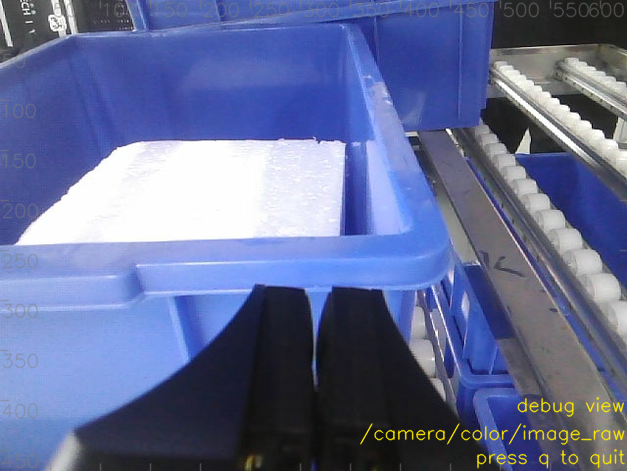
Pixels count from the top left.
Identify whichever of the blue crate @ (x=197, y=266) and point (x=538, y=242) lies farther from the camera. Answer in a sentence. Point (x=538, y=242) is further away.
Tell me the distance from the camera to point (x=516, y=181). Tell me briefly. 0.591 meters from the camera.
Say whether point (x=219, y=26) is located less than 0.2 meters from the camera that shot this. no
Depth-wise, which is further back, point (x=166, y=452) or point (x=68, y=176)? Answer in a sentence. Point (x=68, y=176) is more distant.
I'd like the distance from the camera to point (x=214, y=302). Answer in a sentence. Point (x=214, y=302) sits about 0.201 meters away.
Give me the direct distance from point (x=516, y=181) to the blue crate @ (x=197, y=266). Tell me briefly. Straight line: 0.506 meters.
